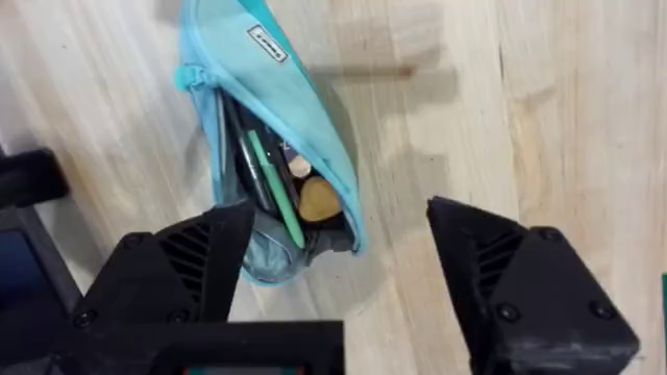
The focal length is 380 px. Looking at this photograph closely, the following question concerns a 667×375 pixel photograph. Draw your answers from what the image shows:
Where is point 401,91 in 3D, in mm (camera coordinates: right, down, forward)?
(56, -81, 339)

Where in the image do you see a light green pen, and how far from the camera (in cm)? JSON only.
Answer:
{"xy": [275, 188], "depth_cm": 31.5}

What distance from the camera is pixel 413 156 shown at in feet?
1.173

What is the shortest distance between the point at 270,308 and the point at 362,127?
214 mm

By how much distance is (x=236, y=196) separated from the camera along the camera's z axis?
0.306 metres

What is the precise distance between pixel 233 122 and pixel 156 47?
0.100 metres

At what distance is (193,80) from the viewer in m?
0.236

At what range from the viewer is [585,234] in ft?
1.280

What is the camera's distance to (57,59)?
12.55 inches

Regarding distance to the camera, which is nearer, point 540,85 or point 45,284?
point 540,85

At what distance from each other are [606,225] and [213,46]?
1.323ft

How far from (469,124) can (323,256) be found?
0.190 metres

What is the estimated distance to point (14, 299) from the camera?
0.379 m

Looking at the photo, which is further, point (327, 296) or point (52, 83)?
point (327, 296)

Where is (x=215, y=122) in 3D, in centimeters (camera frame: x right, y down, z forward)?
(-8.0, -3.9, 24.8)

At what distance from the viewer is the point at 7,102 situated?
1.074 ft

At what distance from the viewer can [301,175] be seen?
334 mm

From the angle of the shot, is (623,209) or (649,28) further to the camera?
(623,209)
